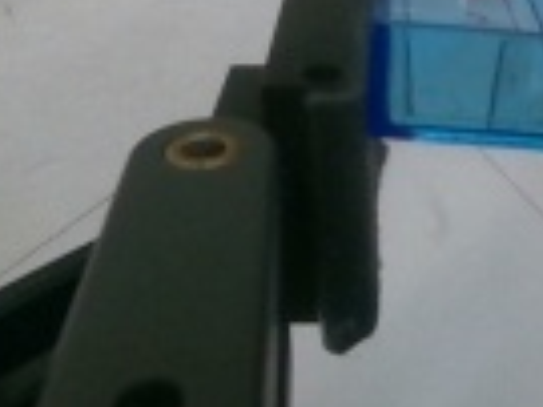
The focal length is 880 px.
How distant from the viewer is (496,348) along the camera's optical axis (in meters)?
0.181

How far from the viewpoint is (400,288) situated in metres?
0.184

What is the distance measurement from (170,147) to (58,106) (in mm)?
117

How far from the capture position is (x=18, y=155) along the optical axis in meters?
0.188

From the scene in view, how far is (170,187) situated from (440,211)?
0.123 m

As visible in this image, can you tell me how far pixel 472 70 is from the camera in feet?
0.282

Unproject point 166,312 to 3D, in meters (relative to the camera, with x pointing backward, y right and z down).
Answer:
(-0.064, -0.007, 0.007)

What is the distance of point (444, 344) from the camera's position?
0.593 feet

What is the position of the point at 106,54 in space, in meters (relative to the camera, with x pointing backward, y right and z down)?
(-0.198, -0.036, -0.033)

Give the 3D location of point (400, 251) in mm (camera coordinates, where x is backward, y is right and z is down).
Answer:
(-187, 28, 10)

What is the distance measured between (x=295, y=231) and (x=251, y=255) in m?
0.021

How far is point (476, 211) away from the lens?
0.629 feet

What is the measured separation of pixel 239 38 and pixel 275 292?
142 millimetres

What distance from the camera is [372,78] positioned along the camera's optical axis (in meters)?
0.086

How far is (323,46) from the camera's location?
0.090 meters

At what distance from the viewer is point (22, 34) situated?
0.198 meters

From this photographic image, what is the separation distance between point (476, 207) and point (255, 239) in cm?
13.1

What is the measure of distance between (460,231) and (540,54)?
10.9 centimetres
